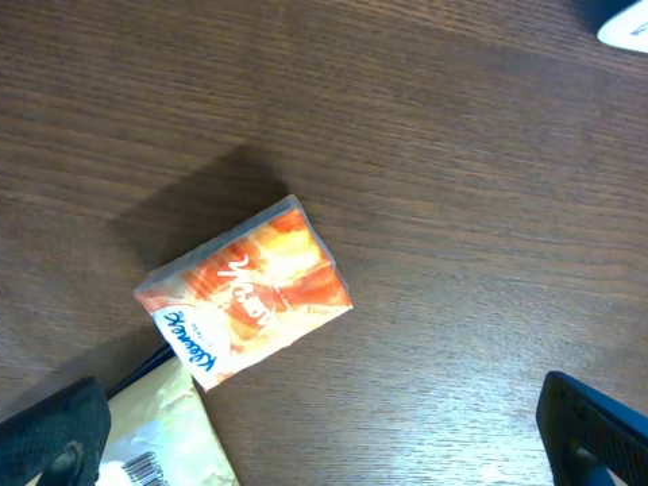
**Question:** Determine the axial distance between the fingertips and the orange packet. Use cm.
**Answer:** 7.6 centimeters.

**Question:** To center the gripper on the orange packet, go left or right?
**Answer:** Left.

